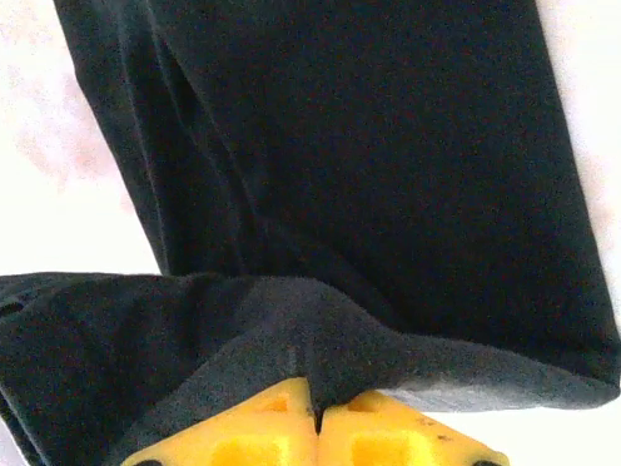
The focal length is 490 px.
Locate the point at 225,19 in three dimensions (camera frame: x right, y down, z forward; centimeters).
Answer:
(-3.7, -9.2, 21.0)

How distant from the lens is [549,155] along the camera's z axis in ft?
0.545

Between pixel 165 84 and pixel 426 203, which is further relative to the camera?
pixel 165 84

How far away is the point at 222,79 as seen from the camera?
22.1 cm

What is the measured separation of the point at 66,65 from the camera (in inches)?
11.40

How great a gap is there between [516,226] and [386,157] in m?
0.057

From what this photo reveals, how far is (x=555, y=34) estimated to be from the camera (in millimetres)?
154

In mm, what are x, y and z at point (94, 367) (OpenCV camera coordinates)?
(-64, 40, 148)

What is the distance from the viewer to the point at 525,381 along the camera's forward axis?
14.3 cm

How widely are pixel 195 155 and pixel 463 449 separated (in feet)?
0.708

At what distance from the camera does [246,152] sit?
0.754 feet

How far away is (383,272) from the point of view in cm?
21.9

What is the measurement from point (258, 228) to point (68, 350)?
0.115 metres

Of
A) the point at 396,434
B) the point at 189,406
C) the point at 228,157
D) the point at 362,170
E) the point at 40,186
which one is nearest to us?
the point at 396,434

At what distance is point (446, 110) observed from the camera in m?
0.179

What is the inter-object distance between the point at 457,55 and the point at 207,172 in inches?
5.43

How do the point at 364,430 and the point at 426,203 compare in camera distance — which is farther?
the point at 426,203

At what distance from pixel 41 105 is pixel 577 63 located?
30.8 cm

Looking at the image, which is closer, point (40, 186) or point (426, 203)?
point (426, 203)

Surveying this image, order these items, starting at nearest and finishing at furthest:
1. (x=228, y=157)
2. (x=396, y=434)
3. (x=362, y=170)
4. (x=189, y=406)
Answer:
(x=396, y=434) → (x=189, y=406) → (x=362, y=170) → (x=228, y=157)

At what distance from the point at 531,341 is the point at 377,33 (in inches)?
5.26

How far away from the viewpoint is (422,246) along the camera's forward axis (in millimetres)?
205

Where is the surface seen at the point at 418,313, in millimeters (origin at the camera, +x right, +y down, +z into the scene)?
(48, 35, 217)
